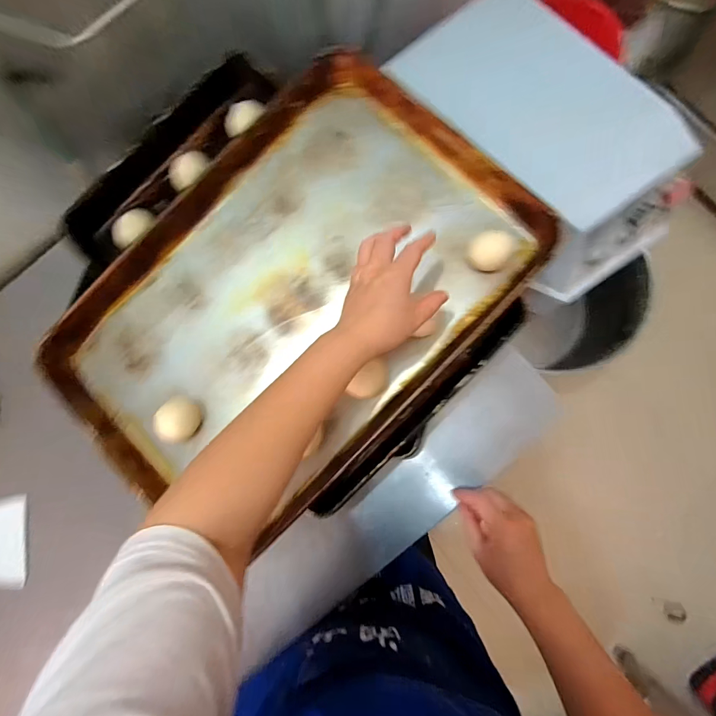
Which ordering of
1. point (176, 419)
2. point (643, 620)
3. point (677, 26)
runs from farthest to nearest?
point (643, 620) → point (677, 26) → point (176, 419)

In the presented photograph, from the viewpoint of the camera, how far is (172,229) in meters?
0.500

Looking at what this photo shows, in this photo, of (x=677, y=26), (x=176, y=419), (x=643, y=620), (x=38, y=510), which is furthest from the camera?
(x=643, y=620)

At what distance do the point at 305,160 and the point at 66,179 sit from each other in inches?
15.52

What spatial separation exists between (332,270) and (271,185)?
0.494ft

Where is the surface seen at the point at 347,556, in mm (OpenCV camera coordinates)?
(-16, 305, 561)

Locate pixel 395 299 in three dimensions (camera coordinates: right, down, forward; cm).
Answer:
(3.8, -5.9, 37.2)

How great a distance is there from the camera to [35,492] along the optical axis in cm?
62.7

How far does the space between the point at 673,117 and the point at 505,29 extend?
31.5 cm

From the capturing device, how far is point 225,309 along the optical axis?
511 millimetres

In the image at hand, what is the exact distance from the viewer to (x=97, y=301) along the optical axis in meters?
0.502

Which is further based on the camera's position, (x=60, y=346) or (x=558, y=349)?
(x=558, y=349)

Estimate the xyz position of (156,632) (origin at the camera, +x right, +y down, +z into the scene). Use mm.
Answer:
(-113, 155, 206)

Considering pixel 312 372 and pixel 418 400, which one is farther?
pixel 418 400

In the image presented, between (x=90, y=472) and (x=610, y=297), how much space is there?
127.7 cm

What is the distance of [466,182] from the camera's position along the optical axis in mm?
475

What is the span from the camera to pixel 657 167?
0.547m

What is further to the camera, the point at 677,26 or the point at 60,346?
the point at 677,26

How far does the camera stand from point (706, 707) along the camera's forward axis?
105.8cm

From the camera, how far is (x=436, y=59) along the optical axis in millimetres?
692

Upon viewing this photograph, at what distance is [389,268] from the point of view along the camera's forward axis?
0.371 metres

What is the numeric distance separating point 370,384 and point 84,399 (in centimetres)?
39.9

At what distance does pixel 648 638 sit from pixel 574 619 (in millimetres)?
1366
